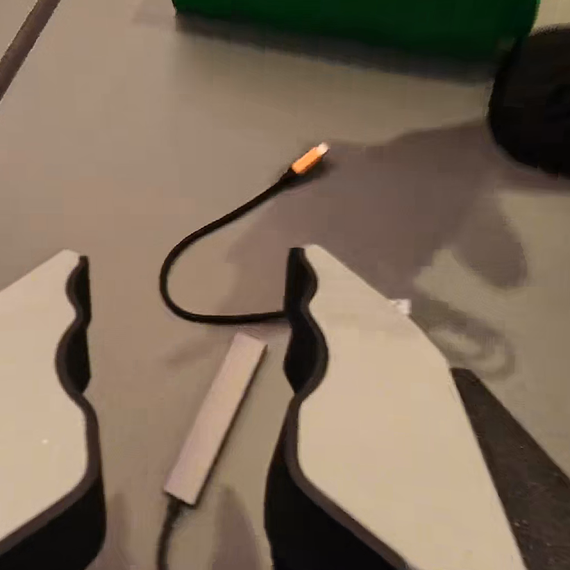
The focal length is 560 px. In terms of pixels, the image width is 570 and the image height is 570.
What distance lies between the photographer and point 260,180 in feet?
1.347

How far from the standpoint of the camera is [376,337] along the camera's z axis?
0.334 ft

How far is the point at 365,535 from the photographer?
68 mm

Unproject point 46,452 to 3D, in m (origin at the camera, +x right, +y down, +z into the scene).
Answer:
(-0.033, 0.023, 0.071)

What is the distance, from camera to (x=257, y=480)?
0.318 metres

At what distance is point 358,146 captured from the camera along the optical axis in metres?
0.422

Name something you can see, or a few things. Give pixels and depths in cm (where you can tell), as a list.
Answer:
- grey hub (215,416): 32.8 cm
- orange-tipped cable (311,161)

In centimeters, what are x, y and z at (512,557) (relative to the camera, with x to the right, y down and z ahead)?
(2.5, 3.1, 6.9)

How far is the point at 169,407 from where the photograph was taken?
0.336 m

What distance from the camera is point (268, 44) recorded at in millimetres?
471

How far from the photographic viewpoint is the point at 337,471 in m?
0.075
